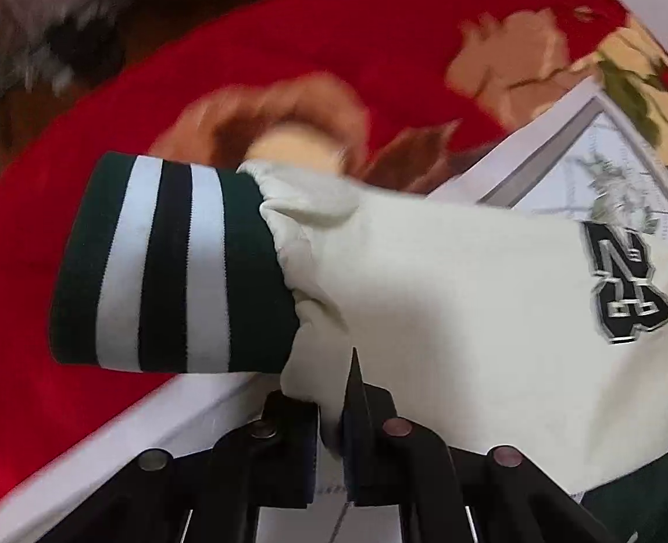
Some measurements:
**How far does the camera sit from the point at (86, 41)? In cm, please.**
68.9 centimeters

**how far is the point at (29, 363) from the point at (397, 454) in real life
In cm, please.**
20.8 centimeters

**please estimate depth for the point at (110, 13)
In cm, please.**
77.0 centimeters

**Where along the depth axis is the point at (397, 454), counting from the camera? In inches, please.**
3.0 inches

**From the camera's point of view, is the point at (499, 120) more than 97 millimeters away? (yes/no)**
Yes

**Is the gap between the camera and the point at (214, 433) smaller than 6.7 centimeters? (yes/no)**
No

